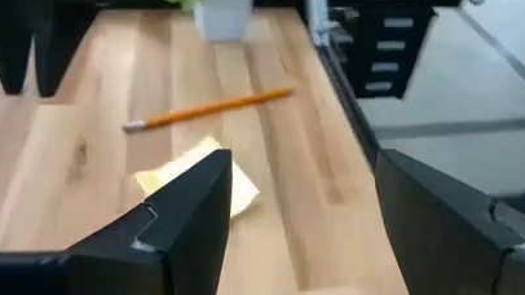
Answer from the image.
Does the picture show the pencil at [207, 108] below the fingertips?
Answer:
no
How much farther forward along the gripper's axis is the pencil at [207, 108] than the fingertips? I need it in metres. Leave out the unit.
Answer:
0.311
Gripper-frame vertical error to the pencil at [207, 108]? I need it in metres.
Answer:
down: 0.104
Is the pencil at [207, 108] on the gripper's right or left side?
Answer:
left
